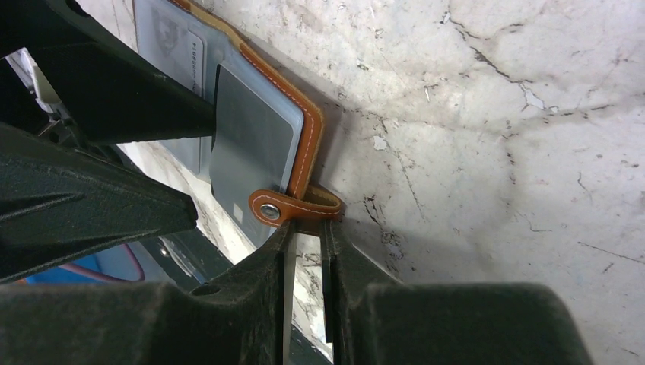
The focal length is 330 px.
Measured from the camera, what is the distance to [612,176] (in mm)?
80

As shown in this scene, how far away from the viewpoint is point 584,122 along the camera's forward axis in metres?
0.08

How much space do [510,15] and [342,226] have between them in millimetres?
101

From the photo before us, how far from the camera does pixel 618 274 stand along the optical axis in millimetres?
87

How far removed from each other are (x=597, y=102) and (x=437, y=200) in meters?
0.05

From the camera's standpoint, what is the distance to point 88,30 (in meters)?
0.14

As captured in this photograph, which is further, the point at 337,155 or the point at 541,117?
the point at 337,155

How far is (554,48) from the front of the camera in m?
0.08

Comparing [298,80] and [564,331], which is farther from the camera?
[298,80]

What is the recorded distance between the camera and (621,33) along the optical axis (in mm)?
70

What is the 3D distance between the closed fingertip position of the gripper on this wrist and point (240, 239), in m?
0.09

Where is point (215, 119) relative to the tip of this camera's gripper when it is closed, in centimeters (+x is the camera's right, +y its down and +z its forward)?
(-4.8, -5.1, 1.6)

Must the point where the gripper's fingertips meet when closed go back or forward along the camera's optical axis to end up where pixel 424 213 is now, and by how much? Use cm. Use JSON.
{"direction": "back", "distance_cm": 2.9}

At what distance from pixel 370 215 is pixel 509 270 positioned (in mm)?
54

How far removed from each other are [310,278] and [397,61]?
0.415ft

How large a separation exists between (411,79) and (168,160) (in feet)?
0.71

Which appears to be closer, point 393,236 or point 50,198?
point 50,198

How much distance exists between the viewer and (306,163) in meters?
0.13

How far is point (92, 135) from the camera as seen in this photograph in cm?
16.8

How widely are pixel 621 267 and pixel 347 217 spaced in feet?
0.30

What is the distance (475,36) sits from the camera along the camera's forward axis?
0.290 ft

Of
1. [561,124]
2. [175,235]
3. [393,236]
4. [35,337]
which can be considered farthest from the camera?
[175,235]

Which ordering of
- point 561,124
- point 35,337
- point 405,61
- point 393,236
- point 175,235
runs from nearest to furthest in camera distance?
point 35,337 → point 561,124 → point 405,61 → point 393,236 → point 175,235

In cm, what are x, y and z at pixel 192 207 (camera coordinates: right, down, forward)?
(-4.8, 0.8, 12.0)

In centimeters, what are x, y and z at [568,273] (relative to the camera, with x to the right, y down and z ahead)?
(7.1, 2.6, 9.5)

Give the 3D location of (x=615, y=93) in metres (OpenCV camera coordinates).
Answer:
(0.066, -0.021, 0.074)

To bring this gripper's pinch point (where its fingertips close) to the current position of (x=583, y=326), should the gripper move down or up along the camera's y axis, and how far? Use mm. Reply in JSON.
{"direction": "down", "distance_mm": 24}
